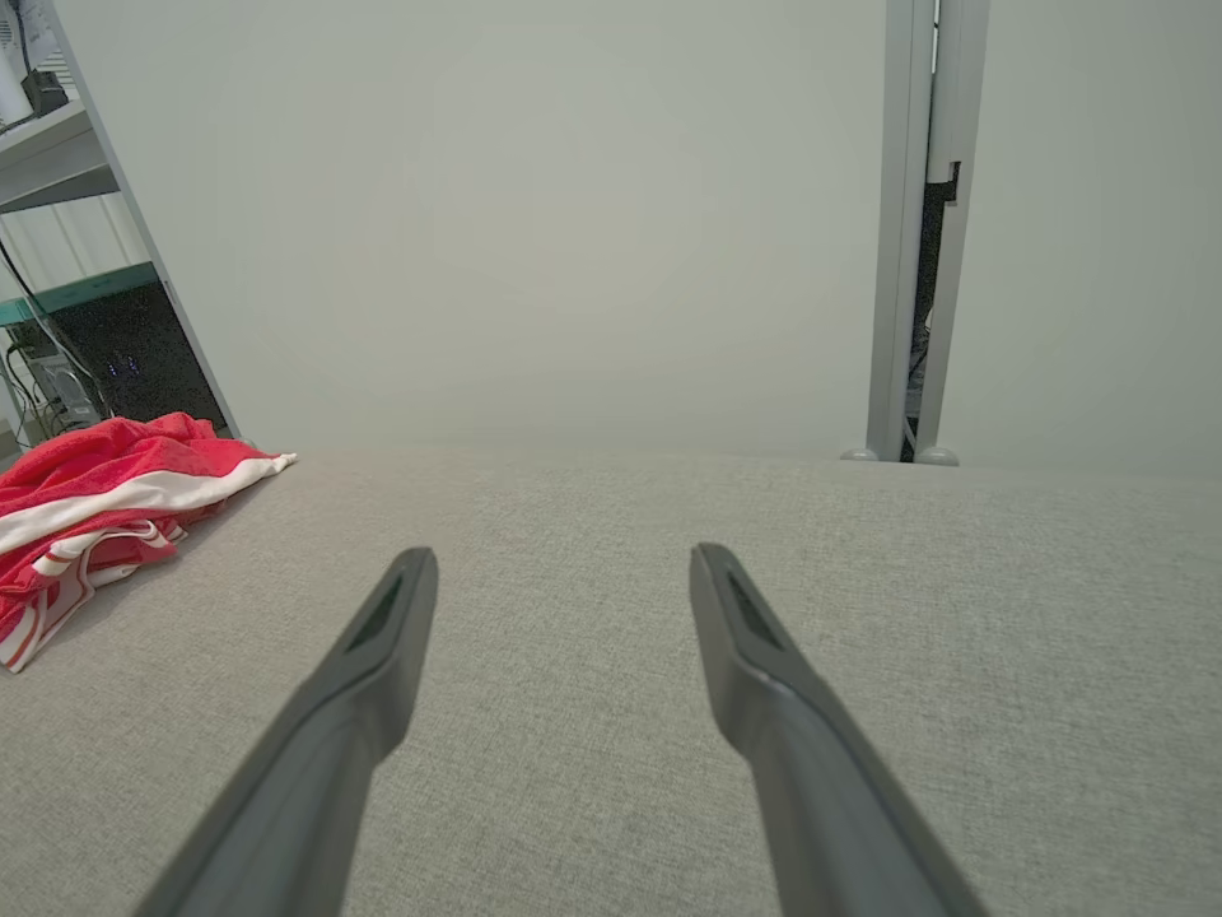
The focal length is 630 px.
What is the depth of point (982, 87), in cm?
46.8
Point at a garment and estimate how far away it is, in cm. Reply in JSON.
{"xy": [65, 516], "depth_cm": 36.1}
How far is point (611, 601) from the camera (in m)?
0.290
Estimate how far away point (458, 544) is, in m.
0.366
